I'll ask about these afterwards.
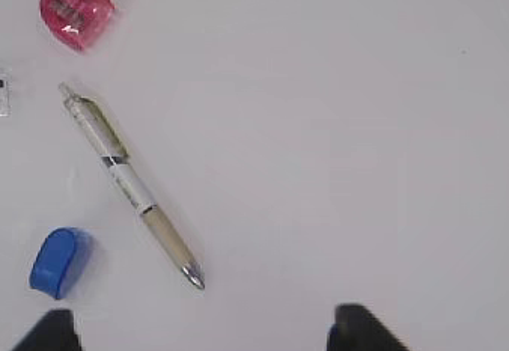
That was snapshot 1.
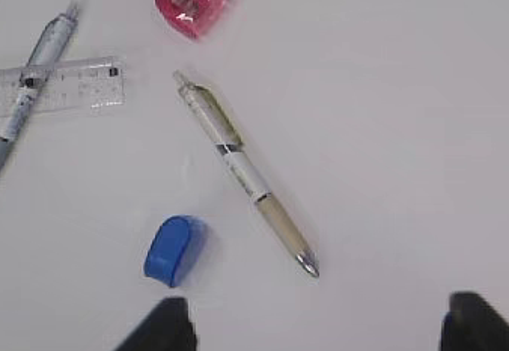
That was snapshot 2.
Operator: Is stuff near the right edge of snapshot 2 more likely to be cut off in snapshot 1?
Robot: No
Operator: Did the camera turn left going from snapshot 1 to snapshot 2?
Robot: Yes
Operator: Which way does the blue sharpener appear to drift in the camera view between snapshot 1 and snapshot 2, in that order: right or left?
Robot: Right
